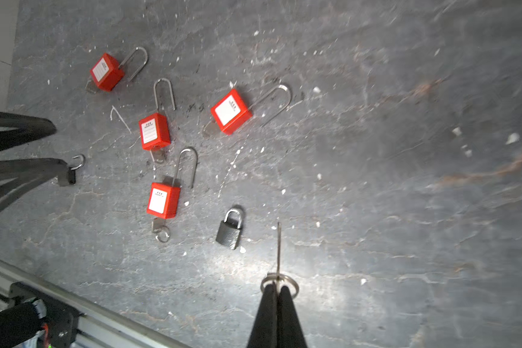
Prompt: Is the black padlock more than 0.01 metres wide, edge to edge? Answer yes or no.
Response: Yes

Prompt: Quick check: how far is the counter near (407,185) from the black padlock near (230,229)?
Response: About 0.22 metres

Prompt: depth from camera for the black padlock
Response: About 0.28 metres

